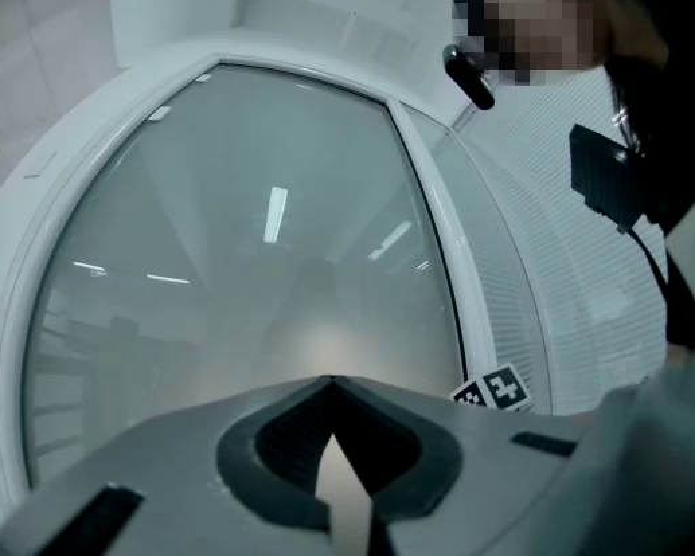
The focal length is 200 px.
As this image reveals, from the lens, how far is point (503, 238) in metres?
0.682

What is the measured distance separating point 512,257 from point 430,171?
1.488 feet

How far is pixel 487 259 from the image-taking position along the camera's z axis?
581 mm

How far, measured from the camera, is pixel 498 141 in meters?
0.766

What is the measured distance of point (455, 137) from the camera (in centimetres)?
95.1

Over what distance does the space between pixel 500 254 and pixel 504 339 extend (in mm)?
314

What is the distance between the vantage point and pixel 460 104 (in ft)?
2.963

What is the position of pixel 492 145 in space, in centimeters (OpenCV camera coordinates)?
(74.7, -67.3, 79.7)

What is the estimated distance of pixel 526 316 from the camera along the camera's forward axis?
1.869 feet

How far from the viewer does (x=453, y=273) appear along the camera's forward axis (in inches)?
18.59

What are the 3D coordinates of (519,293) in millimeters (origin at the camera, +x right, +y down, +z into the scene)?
(611, 56, 597)

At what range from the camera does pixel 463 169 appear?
786mm

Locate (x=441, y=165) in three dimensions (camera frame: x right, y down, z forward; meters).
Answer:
(0.377, -0.445, 0.705)

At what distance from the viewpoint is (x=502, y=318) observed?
511mm
